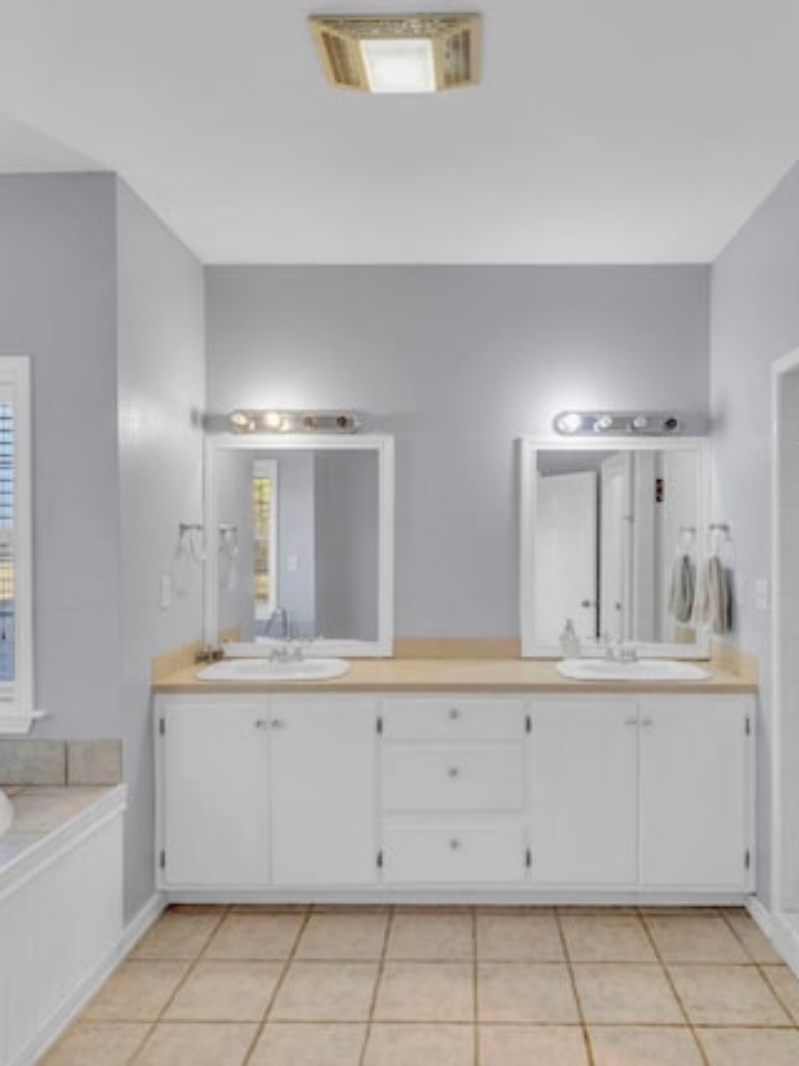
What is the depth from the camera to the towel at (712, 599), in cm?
346.1
